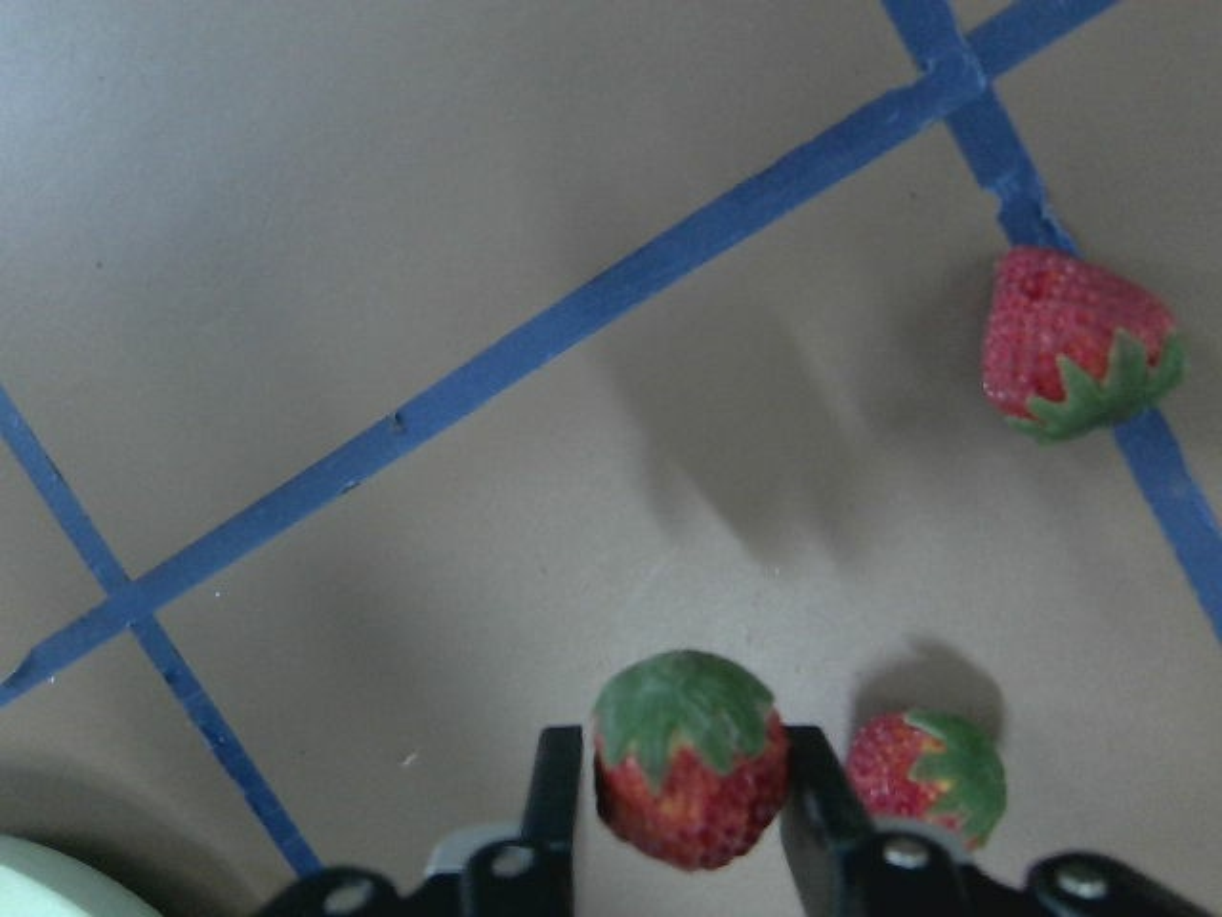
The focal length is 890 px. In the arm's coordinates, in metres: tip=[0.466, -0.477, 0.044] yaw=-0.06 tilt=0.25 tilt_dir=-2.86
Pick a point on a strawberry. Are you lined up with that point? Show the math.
Strawberry: pixel (688, 765)
Spot straight below the gripper: (681, 780)
Gap right in the picture ≈ 0.004 m
Gap up in the picture ≈ 0.015 m
Picture right, in the arm's axes = (cos(yaw), sin(yaw)) = (cos(-0.06), sin(-0.06)) = (0.998, -0.060)
Picture up, in the arm's axes = (-sin(yaw), cos(yaw)) = (0.060, 0.998)
Move = gap right * picture right + gap up * picture up = 0.004 * (0.998, -0.060) + 0.015 * (0.060, 0.998) = (0.005, 0.015) m
Target = tip + move = (0.466, -0.477) + (0.005, 0.015) = (0.471, -0.462) m
Distance to move = sqrt(0.005^2 + 0.015^2) = 0.016 m
Lined up (within 0.02 m)? 0.016 < 0.02, so yes
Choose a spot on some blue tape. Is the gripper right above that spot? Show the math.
Blue tape: pixel (631, 289)
Spot straight below the gripper: (681, 780)
Gap right in the picture ≈ -0.017 m
Gap up in the picture ≈ 0.088 m
Picture right, in the arm's axes = (cos(yaw), sin(yaw)) = (cos(-0.06), sin(-0.06)) = (0.998, -0.060)
Picture up, in the arm's axes = (-sin(yaw), cos(yaw)) = (0.060, 0.998)
Move = gap right * picture right + gap up * picture up = -0.017 * (0.998, -0.060) + 0.088 * (0.060, 0.998) = (-0.012, 0.089) m
Target = tip + move = (0.466, -0.477) + (-0.012, 0.089) = (0.454, -0.388) m
Distance to move = sqrt((-0.012)^2 + 0.089^2) = 0.090 m
Lined up (within 0.02 m)? 0.090 >= 0.02, so no
